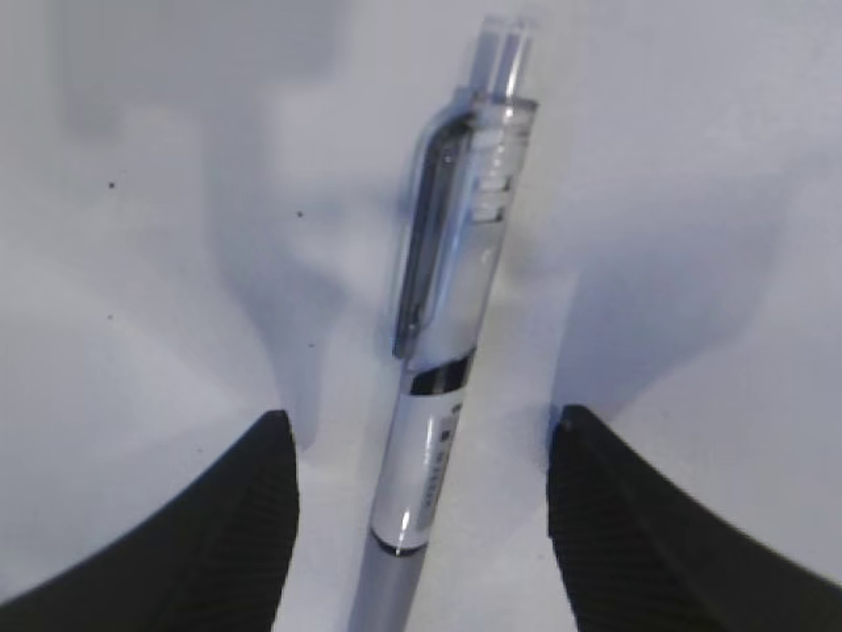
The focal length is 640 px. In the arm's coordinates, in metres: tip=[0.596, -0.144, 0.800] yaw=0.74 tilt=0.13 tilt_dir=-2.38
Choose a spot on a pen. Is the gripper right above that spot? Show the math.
Pen: at (471, 163)
Spot straight below the gripper: (417, 425)
Gap right in the image: about 0.008 m
Gap up in the image: about 0.049 m
Image right, in the arm's axes = (cos(yaw), sin(yaw)) = (cos(0.74), sin(0.74)) = (0.738, 0.674)
Image up, in the arm's axes = (-sin(yaw), cos(yaw)) = (-0.674, 0.738)
Move = gap right * image right + gap up * image up = 0.008 * (0.738, 0.674) + 0.049 * (-0.674, 0.738) = (-0.027, 0.042) m
Goal = tip + move = (0.596, -0.144) + (-0.027, 0.042) = (0.569, -0.102) m
Distance to move = sqrt((-0.027)^2 + 0.042^2) = 0.050 m
Lined up (within 0.02 m)? 0.050 >= 0.02, so no
